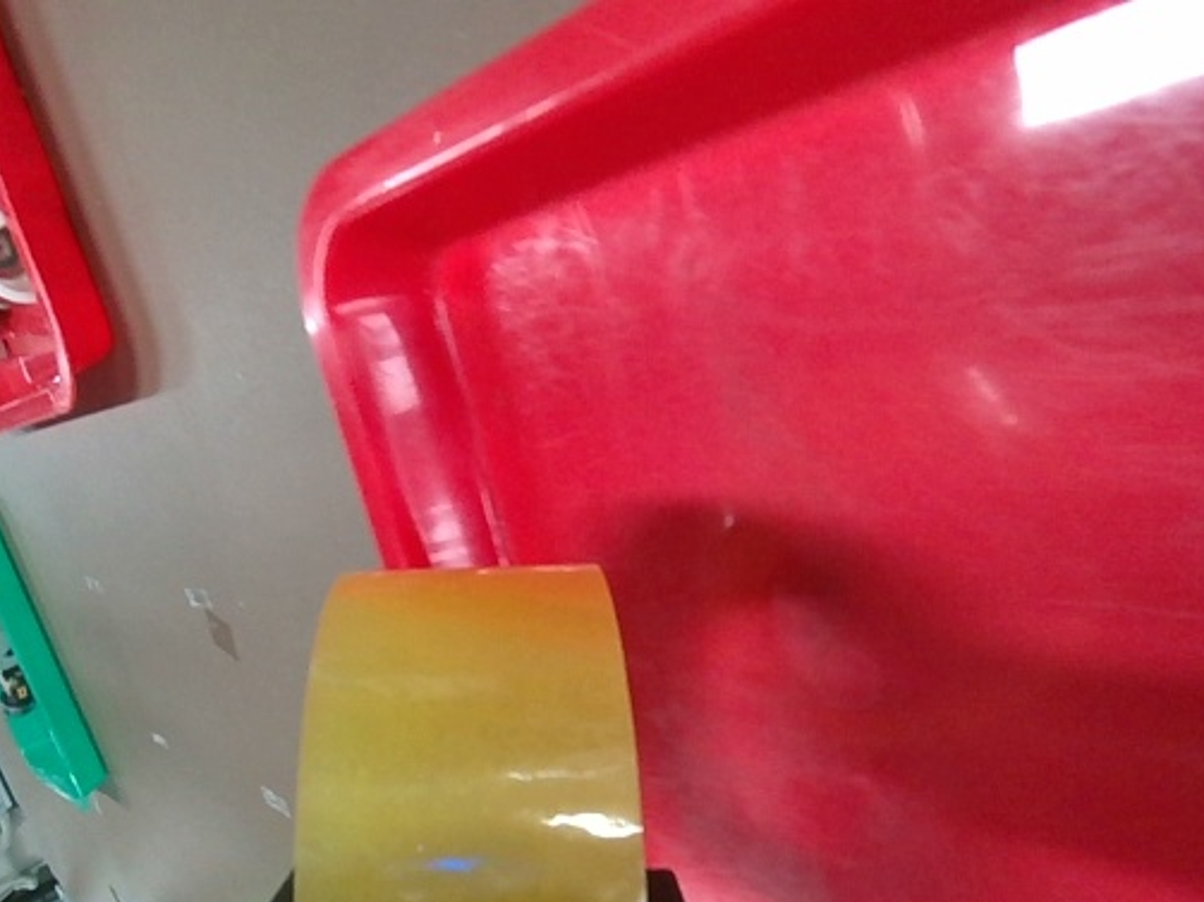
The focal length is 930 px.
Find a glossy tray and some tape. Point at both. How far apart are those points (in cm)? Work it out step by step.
Glossy tray: pixel (932, 479), depth ≈ 17.3 cm
Tape: pixel (465, 838), depth ≈ 12.3 cm
Difference in the image plane ≈ 9.8 cm
Depth difference = 17.3 − 12.3 = 5.0 cm
Distance = √(difference in the image plane² + depth difference²) = √(9.8² + 5.0²) = 11.0 cm
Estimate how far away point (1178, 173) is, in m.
0.129
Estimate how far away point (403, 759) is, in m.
0.128
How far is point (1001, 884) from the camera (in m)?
0.196
